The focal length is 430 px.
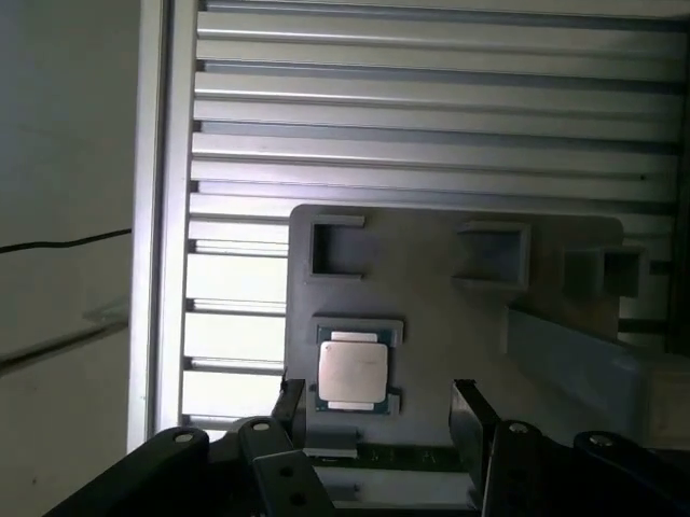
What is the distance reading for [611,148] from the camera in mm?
278

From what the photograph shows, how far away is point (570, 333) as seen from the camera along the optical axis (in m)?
0.193

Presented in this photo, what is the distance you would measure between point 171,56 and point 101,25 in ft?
3.625

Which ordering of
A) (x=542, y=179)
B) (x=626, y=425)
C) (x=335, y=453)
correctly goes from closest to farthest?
1. (x=626, y=425)
2. (x=335, y=453)
3. (x=542, y=179)

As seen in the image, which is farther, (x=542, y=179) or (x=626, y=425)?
(x=542, y=179)

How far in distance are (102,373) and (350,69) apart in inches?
45.73

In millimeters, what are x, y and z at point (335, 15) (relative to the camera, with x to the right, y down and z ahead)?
(-7, -163, 277)

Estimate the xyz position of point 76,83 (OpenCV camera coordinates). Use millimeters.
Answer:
(-718, -480, 1120)

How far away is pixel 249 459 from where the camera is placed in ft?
0.309

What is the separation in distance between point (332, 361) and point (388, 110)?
0.544 feet

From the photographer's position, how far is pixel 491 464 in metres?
0.092

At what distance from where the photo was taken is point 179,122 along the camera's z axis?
28.0 cm

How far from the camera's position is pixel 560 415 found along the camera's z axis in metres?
0.279

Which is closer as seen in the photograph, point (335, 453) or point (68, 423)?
point (335, 453)

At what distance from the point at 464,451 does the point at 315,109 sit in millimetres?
225

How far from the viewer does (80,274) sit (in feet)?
3.691

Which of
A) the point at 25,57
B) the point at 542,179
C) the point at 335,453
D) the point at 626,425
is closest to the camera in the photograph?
the point at 626,425

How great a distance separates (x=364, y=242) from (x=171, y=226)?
0.129m

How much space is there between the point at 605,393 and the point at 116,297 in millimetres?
1201

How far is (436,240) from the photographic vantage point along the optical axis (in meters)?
0.274

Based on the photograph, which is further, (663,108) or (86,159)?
(86,159)

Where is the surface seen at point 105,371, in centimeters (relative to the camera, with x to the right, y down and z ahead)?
(-64.8, 28.9, 113.7)

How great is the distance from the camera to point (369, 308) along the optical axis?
0.276 meters
